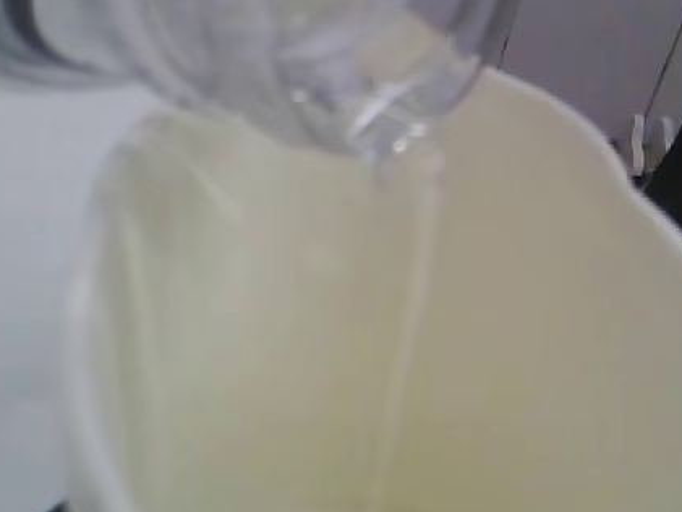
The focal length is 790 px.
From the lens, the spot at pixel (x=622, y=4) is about 67.6 inches away.
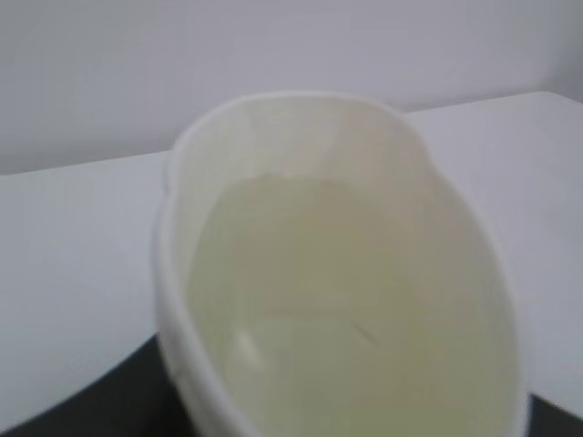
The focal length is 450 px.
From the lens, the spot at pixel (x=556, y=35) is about 24.4 inches away.
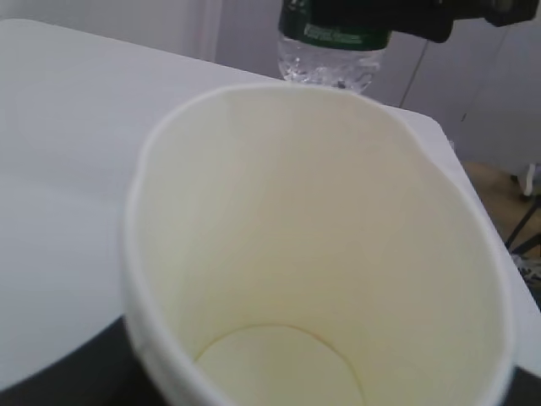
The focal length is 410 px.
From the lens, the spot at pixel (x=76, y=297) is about 8.9 inches away.
